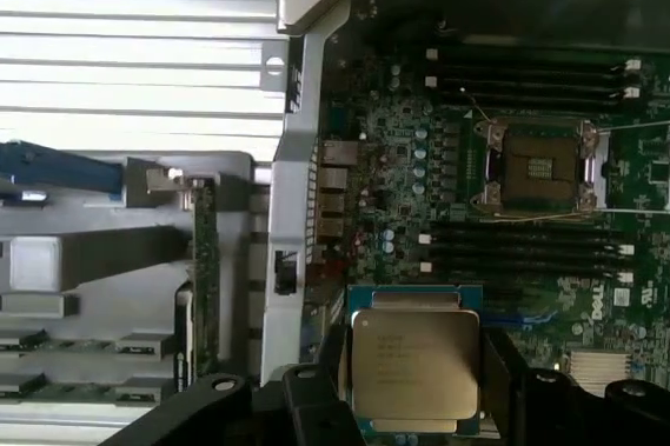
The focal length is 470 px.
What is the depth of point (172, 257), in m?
0.372
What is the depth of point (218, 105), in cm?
37.9
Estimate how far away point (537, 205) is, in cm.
35.3
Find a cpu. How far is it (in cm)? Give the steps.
Position in the image: (417, 368)
Edge pixels: (412, 433), (415, 286)
Span in the image = sqrt((415 - 412)^2 + (433 - 286)^2) = 147 px
Real span ≈ 4.3 cm
Depth = focal length * real span / span in the image = 470 * 4.3 / 147 = 13.7 cm
